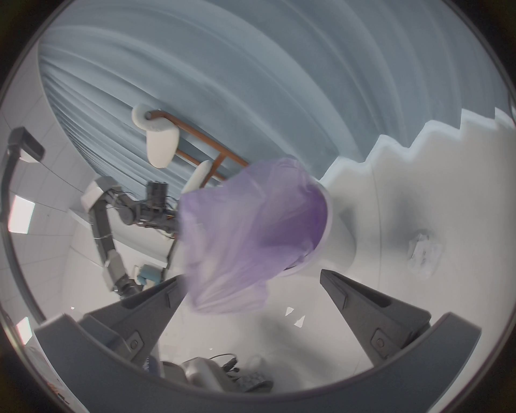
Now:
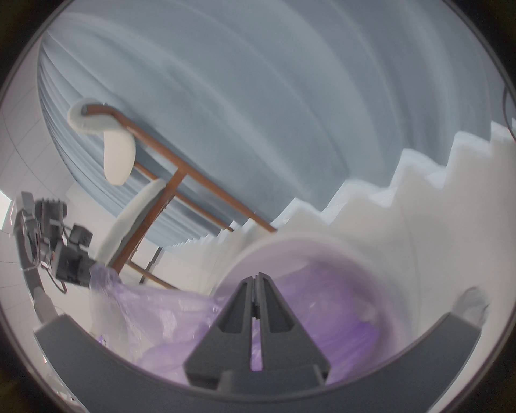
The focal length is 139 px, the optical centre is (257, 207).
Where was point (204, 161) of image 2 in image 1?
[238, 147]
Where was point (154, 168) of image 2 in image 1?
[193, 153]
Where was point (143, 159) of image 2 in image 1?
[184, 147]
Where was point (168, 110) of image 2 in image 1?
[210, 113]
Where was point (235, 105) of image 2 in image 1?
[260, 115]
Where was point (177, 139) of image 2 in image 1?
[218, 133]
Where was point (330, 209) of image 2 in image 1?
[326, 177]
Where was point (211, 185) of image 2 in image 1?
[244, 163]
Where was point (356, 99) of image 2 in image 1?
[333, 110]
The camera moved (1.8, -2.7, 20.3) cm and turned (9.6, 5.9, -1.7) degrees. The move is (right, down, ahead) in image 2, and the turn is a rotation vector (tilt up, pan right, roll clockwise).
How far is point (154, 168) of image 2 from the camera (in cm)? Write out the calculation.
In image 1: (193, 153)
Lens distortion: too large to triangulate
Depth ≈ 51.3 cm
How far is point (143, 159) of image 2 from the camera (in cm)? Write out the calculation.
In image 1: (184, 147)
Lens distortion: too large to triangulate
Depth ≈ 47.4 cm
